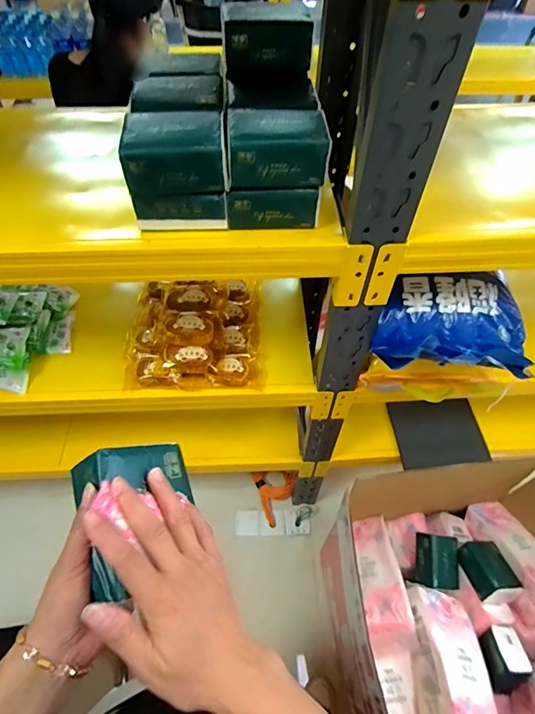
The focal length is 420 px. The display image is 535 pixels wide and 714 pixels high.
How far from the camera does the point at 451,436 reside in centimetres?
113.2

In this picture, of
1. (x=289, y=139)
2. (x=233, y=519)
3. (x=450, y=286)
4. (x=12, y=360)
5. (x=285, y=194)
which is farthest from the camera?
(x=233, y=519)

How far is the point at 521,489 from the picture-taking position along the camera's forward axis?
1.01 m

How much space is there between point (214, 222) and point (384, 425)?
0.81 metres

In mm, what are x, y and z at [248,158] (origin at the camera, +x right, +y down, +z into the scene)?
(-22, -227, 477)

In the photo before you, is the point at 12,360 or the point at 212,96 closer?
the point at 212,96

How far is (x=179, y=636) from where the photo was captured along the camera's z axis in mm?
287

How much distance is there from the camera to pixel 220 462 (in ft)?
3.90

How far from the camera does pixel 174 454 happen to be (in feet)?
1.30

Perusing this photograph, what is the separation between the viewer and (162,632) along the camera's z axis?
0.938 ft

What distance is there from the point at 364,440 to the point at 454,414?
0.830 ft

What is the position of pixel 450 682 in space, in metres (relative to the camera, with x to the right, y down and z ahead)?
(0.353, 0.626, 0.802)

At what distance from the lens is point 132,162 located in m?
0.47

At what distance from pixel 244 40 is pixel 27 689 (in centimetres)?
69.1

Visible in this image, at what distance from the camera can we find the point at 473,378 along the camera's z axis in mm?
826

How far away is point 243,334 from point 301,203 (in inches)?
15.53

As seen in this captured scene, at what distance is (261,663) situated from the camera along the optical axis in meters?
0.30

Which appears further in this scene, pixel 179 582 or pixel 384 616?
pixel 384 616

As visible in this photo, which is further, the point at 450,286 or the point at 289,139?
the point at 450,286

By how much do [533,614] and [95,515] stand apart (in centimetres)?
102.1

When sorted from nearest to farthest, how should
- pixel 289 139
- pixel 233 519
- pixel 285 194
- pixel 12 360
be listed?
pixel 289 139, pixel 285 194, pixel 12 360, pixel 233 519

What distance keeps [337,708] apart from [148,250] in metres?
1.21

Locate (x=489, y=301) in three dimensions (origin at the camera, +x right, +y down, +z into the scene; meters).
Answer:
(0.381, -0.095, 0.715)
